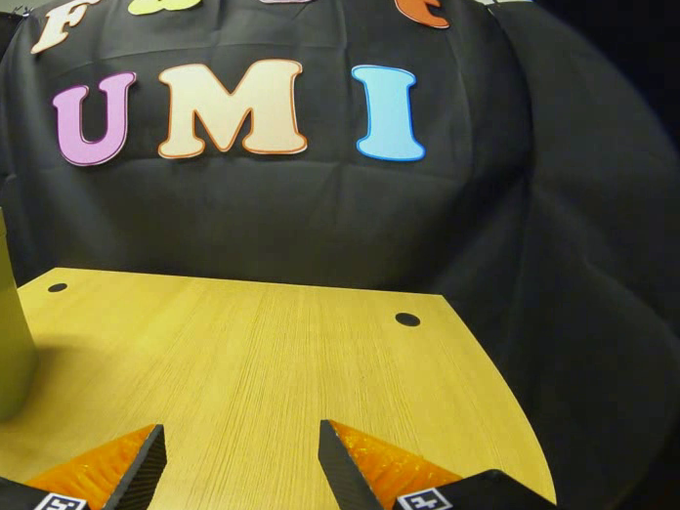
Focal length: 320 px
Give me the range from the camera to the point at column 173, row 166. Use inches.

About 25.3 in.

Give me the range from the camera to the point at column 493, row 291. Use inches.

About 31.0 in.

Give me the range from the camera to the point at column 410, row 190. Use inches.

About 27.3 in.

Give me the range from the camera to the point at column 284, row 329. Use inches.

About 19.8 in.

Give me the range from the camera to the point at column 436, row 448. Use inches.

About 11.3 in.

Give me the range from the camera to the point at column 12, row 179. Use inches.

About 22.8 in.

